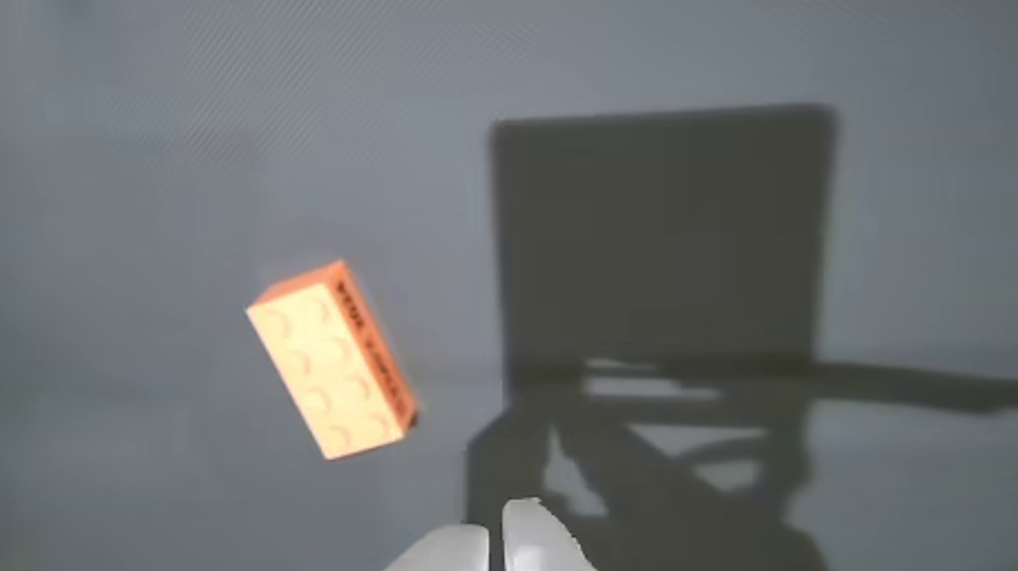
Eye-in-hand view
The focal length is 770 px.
left or right: which way must the orange lego block at column 320, row 333 shift to be centred horizontally in the frame?
(1) left
(2) right
2
Does the orange lego block at column 320, row 333 have a width smaller than 5 cm?
(1) No
(2) Yes
2
